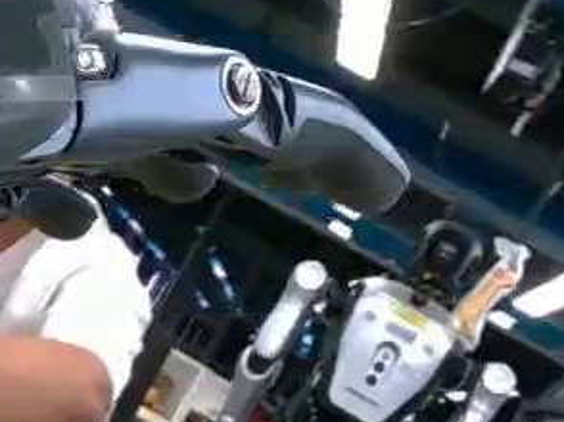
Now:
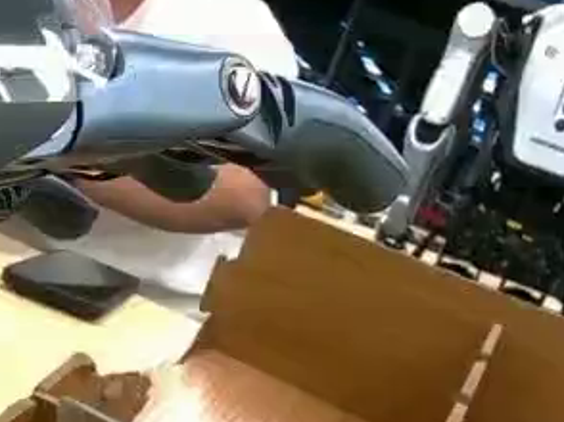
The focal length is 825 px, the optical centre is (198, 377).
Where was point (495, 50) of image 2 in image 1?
[324, 304]
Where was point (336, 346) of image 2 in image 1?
out of view
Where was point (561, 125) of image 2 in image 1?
[371, 380]
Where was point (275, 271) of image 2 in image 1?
out of view
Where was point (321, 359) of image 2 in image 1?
out of view
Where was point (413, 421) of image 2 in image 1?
out of view
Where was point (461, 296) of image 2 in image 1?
out of view
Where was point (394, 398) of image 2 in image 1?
out of view
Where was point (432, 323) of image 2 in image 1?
out of view
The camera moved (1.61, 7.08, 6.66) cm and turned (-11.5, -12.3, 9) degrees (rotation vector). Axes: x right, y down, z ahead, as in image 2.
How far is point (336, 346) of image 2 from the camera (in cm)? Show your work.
Same point in image 1: out of view, so can't triangulate
Estimated depth ≈ 30.4 cm
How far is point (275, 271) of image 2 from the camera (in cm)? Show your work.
Same point in image 1: out of view, so can't triangulate
Estimated depth ≈ 30.6 cm
